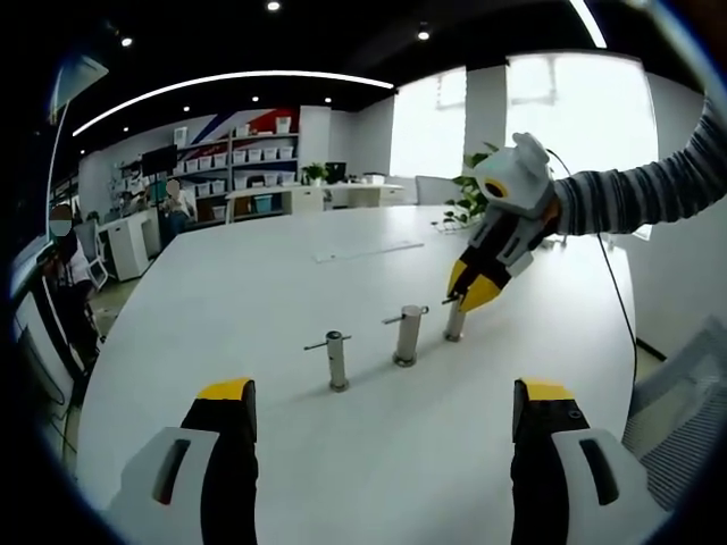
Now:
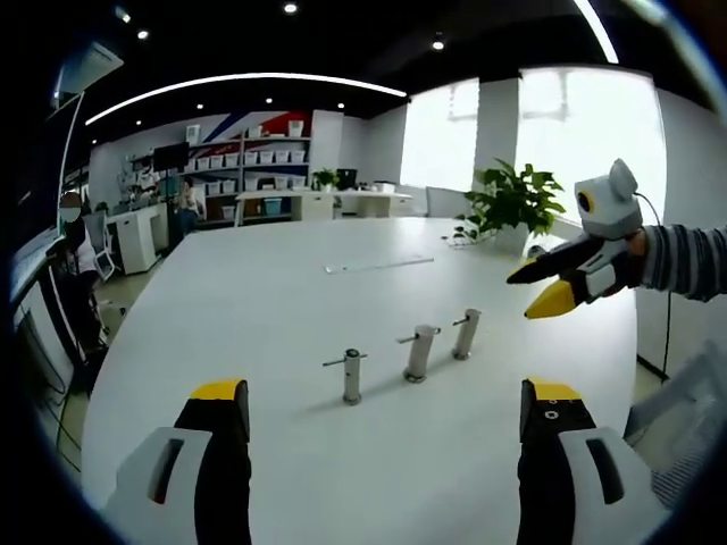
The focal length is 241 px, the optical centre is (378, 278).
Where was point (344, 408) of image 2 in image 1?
[332, 395]
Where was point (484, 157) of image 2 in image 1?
[473, 143]
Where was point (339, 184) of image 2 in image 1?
[328, 178]
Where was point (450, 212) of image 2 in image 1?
[440, 199]
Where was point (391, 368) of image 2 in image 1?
[379, 352]
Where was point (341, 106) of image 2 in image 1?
[328, 100]
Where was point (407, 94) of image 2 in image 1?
[394, 86]
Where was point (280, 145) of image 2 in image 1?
[268, 143]
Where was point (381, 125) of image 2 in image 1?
[368, 117]
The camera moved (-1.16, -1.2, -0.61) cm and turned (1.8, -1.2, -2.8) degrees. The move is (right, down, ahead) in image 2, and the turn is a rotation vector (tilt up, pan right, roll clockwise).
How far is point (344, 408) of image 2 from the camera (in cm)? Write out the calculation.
In image 1: (332, 395)
Lens distortion: too large to triangulate
Depth ≈ 20.7 cm
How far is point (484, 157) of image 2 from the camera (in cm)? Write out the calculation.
In image 1: (473, 143)
Lens distortion: too large to triangulate
Depth ≈ 260.5 cm
